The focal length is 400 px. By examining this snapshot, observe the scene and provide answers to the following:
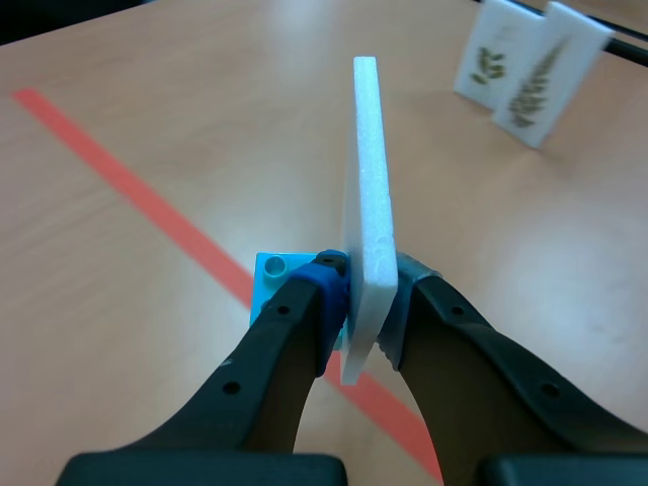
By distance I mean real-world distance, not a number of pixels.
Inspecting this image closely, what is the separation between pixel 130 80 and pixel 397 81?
263 millimetres

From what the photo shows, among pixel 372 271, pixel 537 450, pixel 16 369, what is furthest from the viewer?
pixel 16 369

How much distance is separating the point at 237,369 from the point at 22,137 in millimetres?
364

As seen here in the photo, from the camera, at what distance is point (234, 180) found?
0.32 metres

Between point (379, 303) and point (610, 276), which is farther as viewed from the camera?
point (610, 276)

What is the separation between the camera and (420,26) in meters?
0.48

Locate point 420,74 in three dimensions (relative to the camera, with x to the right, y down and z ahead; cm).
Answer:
(9.9, -18.7, 42.0)

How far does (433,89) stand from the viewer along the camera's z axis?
0.41 m

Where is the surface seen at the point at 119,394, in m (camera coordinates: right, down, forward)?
(-0.115, 0.080, 0.218)

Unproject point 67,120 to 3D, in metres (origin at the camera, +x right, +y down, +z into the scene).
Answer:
(-0.225, -0.112, 0.340)

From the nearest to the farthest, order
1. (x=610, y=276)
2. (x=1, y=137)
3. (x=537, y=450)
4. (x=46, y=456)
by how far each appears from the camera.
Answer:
(x=537, y=450) → (x=46, y=456) → (x=610, y=276) → (x=1, y=137)

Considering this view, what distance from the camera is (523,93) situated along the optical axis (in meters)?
0.37

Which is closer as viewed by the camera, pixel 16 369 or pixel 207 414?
pixel 207 414

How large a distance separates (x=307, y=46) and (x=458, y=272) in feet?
1.01

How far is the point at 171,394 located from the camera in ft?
0.72

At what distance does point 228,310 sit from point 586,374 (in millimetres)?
227

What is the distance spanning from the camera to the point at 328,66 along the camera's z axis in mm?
415

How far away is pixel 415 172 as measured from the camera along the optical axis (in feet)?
1.10

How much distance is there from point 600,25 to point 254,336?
372mm

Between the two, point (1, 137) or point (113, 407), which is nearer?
point (113, 407)

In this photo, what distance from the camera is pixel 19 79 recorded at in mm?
366

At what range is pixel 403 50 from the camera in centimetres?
44.5

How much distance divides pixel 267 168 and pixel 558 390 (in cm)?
28.8
